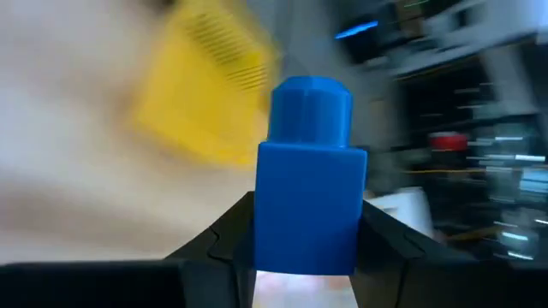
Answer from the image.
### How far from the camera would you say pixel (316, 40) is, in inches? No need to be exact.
111 in

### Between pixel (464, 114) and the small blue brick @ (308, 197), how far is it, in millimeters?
4572 mm

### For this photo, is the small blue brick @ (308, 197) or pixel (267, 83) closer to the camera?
The small blue brick @ (308, 197)

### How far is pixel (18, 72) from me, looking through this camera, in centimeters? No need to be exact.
17 cm

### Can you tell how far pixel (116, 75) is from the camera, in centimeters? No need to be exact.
22 cm

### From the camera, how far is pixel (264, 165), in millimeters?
80 mm

